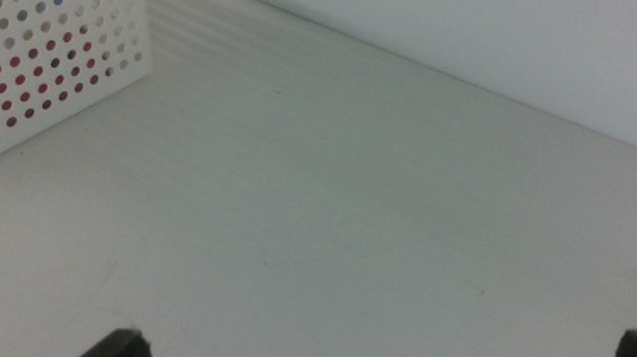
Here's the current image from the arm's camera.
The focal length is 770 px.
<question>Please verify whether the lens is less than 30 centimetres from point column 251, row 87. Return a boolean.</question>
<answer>False</answer>
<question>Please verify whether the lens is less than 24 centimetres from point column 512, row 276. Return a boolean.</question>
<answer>False</answer>
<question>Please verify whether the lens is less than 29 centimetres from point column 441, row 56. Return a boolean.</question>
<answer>False</answer>
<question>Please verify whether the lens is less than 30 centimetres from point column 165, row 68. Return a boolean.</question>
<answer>False</answer>
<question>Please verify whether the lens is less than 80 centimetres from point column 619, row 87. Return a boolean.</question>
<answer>True</answer>
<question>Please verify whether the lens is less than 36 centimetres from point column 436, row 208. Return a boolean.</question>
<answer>False</answer>
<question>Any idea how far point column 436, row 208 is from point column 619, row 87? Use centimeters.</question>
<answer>18.0 centimetres.</answer>
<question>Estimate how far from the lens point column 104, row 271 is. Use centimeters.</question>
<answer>53.1 centimetres.</answer>
